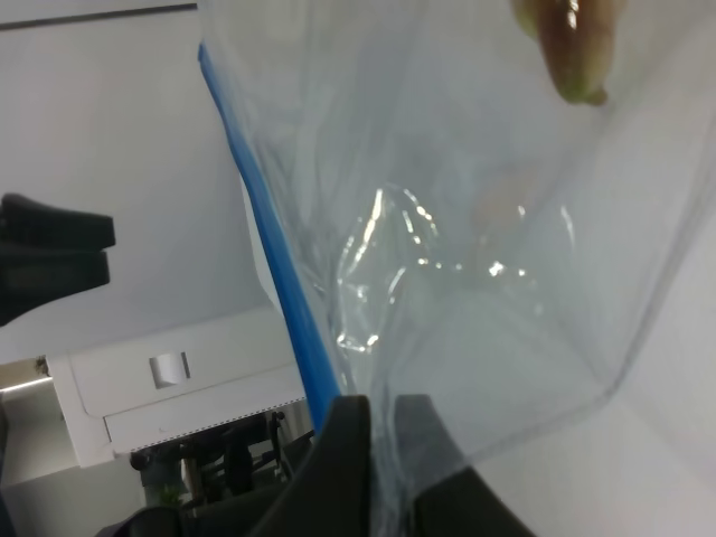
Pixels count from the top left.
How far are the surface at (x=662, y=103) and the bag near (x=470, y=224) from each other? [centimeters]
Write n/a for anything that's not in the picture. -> About 10.2 cm, straight-line.
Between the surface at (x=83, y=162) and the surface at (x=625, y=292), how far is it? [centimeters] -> Estimated: 65.7 cm.
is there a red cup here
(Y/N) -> N.
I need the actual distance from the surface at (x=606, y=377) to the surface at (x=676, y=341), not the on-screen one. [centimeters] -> Best guess: 3.9 cm.
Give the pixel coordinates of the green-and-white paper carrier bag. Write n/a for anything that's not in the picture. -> n/a
